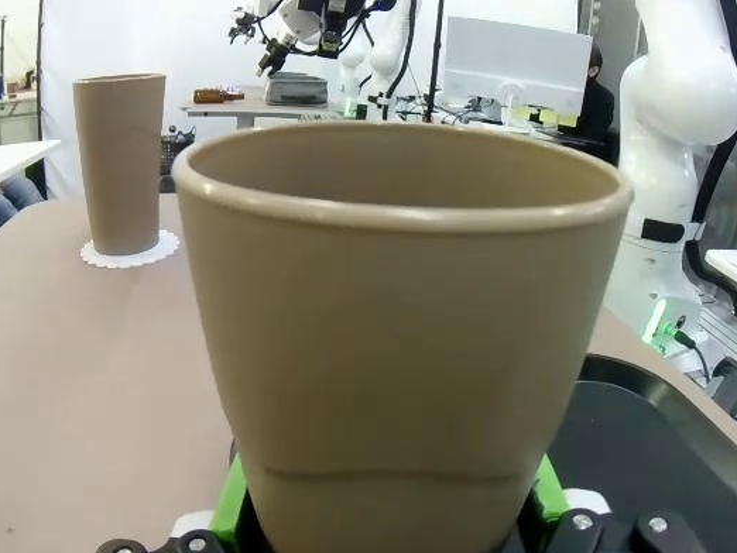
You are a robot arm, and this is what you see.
1. Any idea how far the spot at column 372, row 133 is from the spot at column 243, row 96 (m)?
1.914 m
2. what depth is the spot at column 523, row 106 at
Give it in m.
2.087 m
3. Taking the spot at column 292, row 181 as the closer one, how much farther is the spot at column 243, row 96 (m)?
1.734 m
4. How far is the spot at column 220, row 517 from me, looking through this camera (m)?
0.101 m
5. Which is the far one, the spot at column 400, row 147 or the spot at column 597, row 229?
the spot at column 400, row 147
